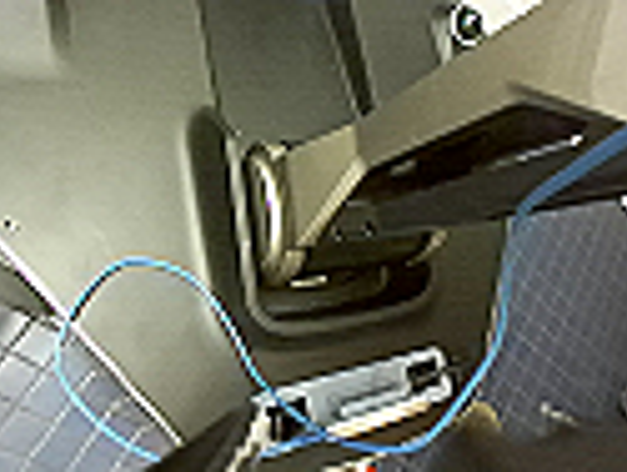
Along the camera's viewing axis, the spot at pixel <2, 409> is 0.58 m out.
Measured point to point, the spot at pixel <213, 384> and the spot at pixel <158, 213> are 0.16 m apart.
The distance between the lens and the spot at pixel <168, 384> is 0.37 m.
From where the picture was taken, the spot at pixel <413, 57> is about 0.58 m away.
